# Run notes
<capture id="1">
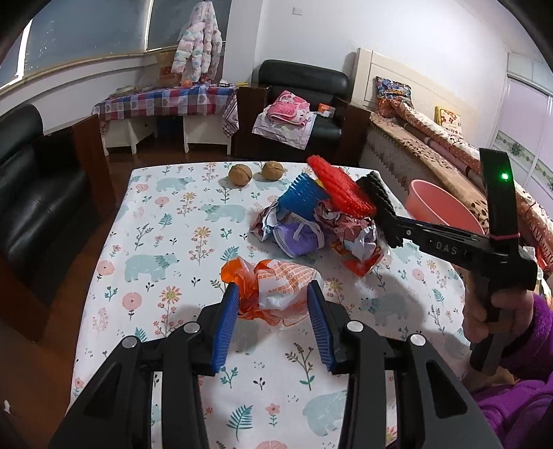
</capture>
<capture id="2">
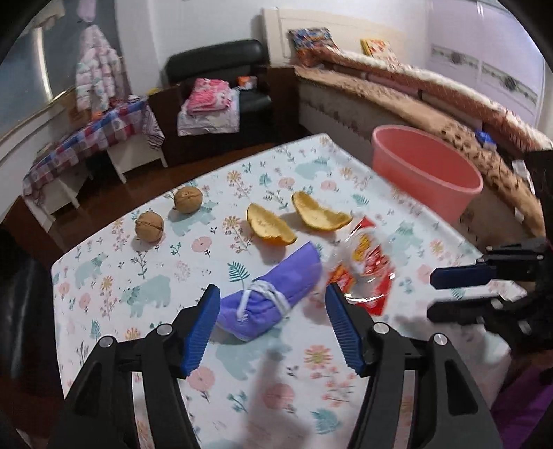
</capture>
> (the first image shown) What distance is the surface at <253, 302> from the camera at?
11.2 cm
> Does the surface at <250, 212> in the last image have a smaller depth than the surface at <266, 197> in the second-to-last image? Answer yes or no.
yes
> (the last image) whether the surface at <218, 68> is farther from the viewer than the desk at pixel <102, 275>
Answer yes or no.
yes
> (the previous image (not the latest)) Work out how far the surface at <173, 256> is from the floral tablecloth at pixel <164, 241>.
2.9 cm
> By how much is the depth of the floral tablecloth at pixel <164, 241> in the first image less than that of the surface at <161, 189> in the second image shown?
93.1 cm
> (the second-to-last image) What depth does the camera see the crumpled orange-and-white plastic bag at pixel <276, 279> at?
11.2 cm
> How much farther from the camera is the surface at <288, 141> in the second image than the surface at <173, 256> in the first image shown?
119.2 cm
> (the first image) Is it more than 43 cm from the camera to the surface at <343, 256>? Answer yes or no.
no
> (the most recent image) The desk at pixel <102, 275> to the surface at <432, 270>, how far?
38.3 cm
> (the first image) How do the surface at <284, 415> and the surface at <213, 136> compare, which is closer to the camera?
the surface at <284, 415>
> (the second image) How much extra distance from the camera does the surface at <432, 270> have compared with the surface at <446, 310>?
8.5 cm
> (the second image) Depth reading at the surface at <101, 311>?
16.4 cm
